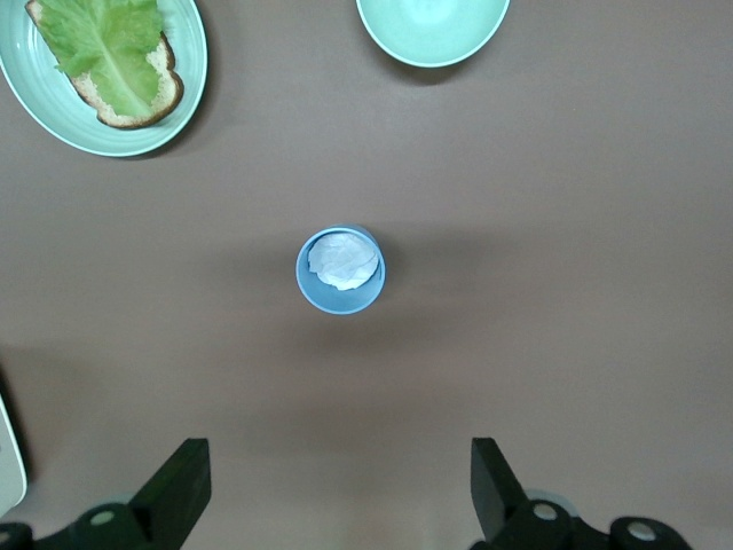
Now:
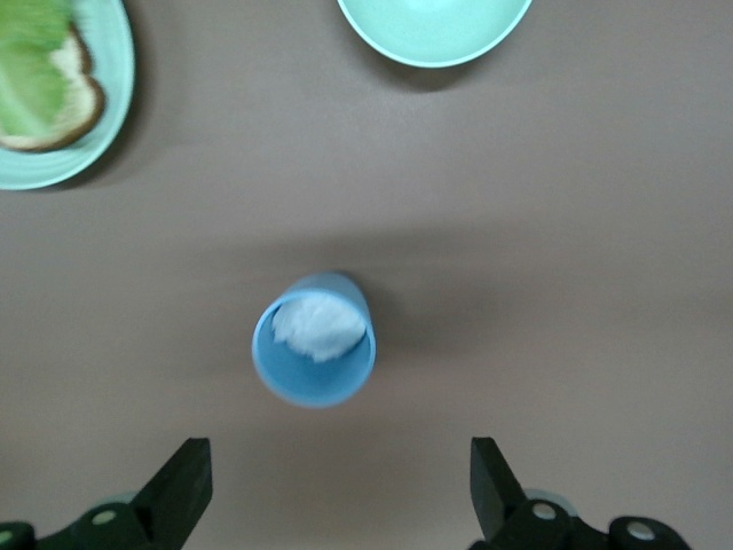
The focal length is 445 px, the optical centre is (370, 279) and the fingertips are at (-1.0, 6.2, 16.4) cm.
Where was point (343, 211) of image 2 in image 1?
[361, 177]
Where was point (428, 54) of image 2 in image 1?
[428, 56]
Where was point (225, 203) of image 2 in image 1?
[270, 170]
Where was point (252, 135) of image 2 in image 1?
[292, 117]
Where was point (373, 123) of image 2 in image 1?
[385, 109]
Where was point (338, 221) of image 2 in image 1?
[357, 186]
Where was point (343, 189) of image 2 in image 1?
[361, 160]
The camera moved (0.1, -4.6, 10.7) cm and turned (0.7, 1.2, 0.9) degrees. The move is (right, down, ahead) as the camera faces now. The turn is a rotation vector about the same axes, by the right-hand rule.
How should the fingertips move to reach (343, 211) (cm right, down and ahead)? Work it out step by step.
Same point in image 1: (361, 177)
Lens distortion: small
Corrected for the turn = (361, 177) rotated by (-0.7, -1.2, -0.9) degrees = (350, 183)
Parallax in y = 183 - 211 = -28 px
Pixels from centre = 183 - 279 = -96 px
Depth = (focal length × move down - pixels from centre × move ahead) / parallax = (445 × (-4.6) - (-96) × 10.7) / (-28) = (-2047 - (-1027.2)) / (-28) = -1019.8 / (-28) = 36.4 cm
Right of the camera = (x - centre x) × depth / focal length = (343 - 370) × 36.4 / 445 = -2.2 cm
Down from the camera = (y - centre y) × depth / focal length = (211 - 279) × 36.4 / 445 = -5.6 cm
From the fingertips = (right, down, depth) - fingertips = (-2.2, -5.6, 36.4) - (-1.0, 6.2, 16.4) = (-1.2, -11.8, 20.0) cm
If I closed now, would that point be between the fingertips? no
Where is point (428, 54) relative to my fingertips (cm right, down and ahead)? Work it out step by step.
Same point in image 1: (428, 56)
Lens distortion: small, but there's too little parallax to triangulate reliably
Depth ≈ 30.7 cm
Right of the camera ≈ 4.1 cm
Down from the camera ≈ -15.7 cm
From the fingertips = (right, down, depth) - fingertips = (4.1, -15.7, 30.7) - (-1.0, 6.2, 16.4) = (5.1, -21.9, 14.3) cm
If I closed now, would that point be between the fingertips? no
